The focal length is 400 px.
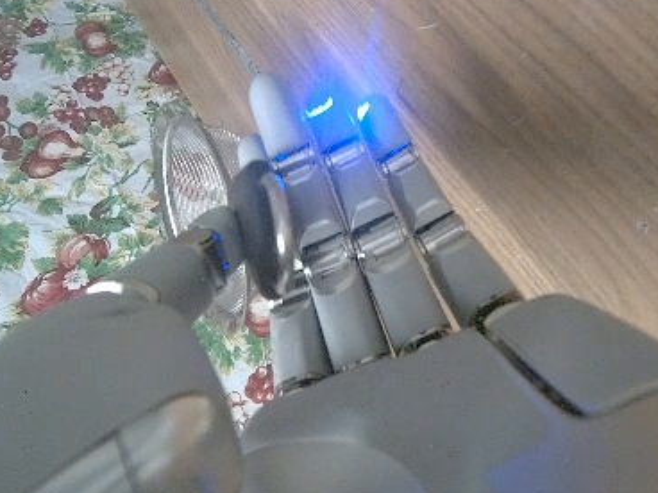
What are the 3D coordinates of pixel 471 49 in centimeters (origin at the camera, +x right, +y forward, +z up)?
(6.9, 19.3, 8.8)

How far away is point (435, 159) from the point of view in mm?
248

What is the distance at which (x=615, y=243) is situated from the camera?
0.558 feet

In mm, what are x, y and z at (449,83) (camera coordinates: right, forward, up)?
(65, 212, 80)

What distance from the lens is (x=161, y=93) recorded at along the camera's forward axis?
741 millimetres

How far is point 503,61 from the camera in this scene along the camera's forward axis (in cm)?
18.1

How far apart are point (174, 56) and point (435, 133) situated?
1.907 ft

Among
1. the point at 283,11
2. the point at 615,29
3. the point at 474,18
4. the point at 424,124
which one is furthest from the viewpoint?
the point at 283,11

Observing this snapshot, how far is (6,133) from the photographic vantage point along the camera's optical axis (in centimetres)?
67.1

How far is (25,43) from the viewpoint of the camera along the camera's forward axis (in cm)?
76.3

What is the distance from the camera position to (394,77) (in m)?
0.248

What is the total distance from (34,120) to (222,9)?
17.64 inches

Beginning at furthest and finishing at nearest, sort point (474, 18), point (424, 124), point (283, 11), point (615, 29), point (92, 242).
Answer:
point (92, 242)
point (283, 11)
point (424, 124)
point (474, 18)
point (615, 29)

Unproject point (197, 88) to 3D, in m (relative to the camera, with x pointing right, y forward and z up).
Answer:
(-0.200, 0.636, 0.223)

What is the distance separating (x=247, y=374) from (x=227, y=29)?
380 millimetres

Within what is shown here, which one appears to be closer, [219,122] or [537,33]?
[537,33]

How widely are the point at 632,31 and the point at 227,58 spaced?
16.66 inches

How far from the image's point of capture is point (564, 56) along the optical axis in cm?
15.8

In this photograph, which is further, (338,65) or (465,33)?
(338,65)

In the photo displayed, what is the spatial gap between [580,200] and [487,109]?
0.061 m

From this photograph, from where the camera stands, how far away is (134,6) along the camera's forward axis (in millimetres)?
755

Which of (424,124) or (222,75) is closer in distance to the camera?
(424,124)

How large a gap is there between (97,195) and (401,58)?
56.0 cm
